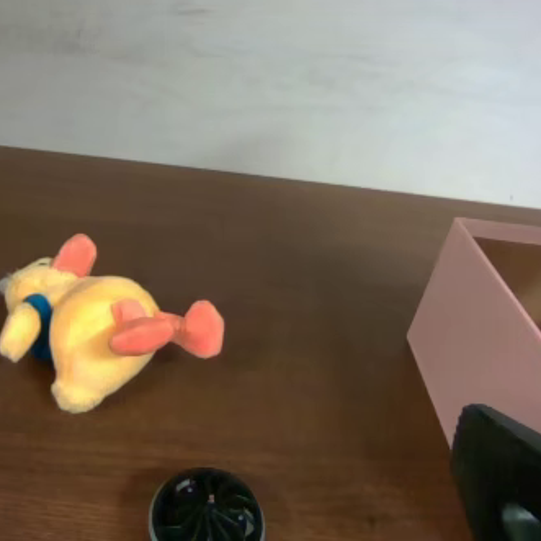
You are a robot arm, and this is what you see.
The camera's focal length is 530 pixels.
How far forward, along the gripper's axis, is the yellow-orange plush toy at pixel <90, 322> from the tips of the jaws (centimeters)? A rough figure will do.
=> 17cm
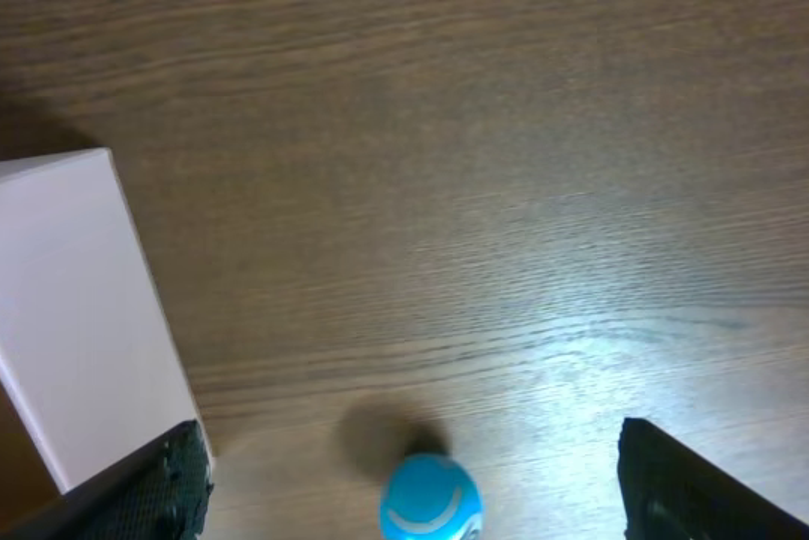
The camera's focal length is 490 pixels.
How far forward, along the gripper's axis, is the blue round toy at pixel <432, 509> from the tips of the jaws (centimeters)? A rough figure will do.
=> 11cm
